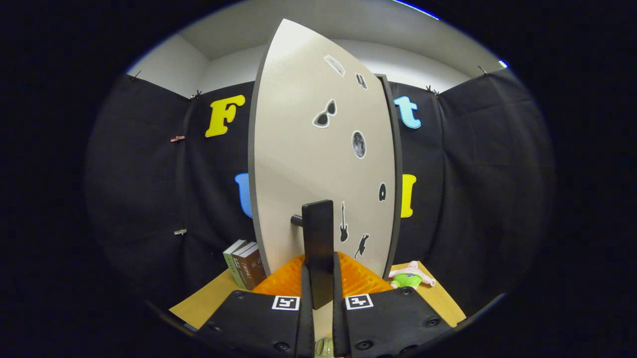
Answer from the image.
(1) Tell me if point x=251, y=284 is nearer to the camera than 6.8 cm.
Solution: No.
(2) distance point x=238, y=275 and point x=231, y=268
Solution: 1.2 cm.
(3) Does point x=231, y=268 sit beyond the 30 cm mark from the camera?
Solution: No.
(4) i need the depth for point x=238, y=275
Solution: 13.6 cm.
(5) Tell me the distance between point x=241, y=260 and point x=229, y=257.
Solution: 1.6 cm.
(6) Work out how far point x=229, y=257 is from the camera's viewpoint.
Solution: 13.3 cm.
(7) the depth at point x=241, y=260?
Solution: 13.0 cm.
